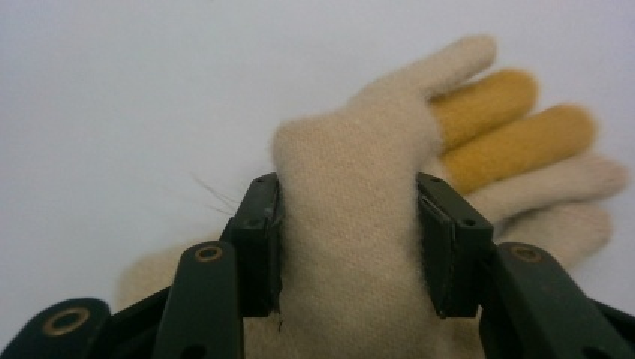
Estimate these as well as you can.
Tell me the distance from the viewpoint to the surface at 629,183.
Options: 0.130 metres | 0.060 metres

0.130 metres

The surface at 196,118: less than 0.08 metres from camera?
Options: No | Yes

No

Depth reading at the cream glove seen at 360,247?
Options: 0.049 metres | 0.081 metres

0.081 metres

what is distance of the surface at 596,35 to the camera
Options: 0.255 metres | 0.165 metres | 0.107 metres

0.165 metres

